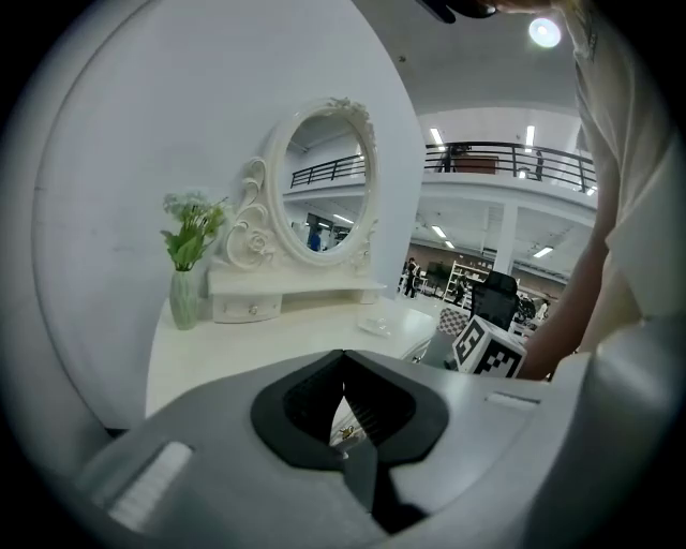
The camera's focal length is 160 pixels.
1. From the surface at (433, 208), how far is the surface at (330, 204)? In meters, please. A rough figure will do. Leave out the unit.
3.86
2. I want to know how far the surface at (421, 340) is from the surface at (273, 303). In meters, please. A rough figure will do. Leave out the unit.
0.48
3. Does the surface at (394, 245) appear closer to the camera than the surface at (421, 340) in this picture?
No
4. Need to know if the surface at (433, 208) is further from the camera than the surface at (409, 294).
No
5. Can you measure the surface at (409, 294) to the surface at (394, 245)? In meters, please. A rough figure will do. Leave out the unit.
5.24
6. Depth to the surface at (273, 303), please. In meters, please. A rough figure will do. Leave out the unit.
0.41
